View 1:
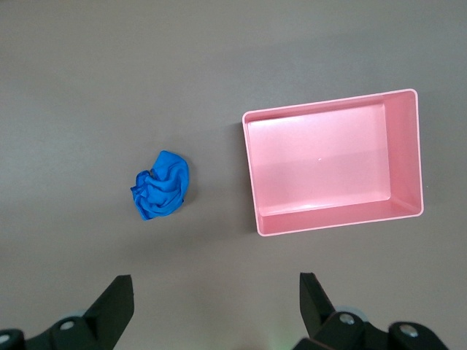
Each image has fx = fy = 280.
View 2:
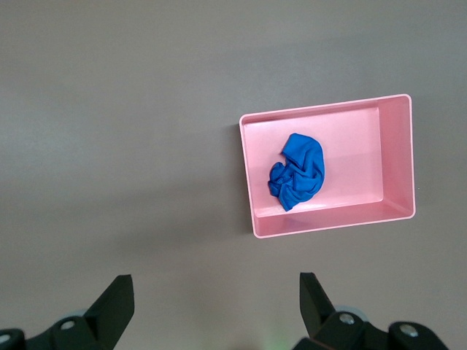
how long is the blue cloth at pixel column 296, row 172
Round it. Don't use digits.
sixteen centimetres
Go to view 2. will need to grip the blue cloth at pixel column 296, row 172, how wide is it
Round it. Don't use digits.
eleven centimetres
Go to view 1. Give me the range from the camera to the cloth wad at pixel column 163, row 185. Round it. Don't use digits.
sixty centimetres
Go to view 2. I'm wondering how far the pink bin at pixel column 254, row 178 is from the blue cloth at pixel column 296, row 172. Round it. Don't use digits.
ten centimetres
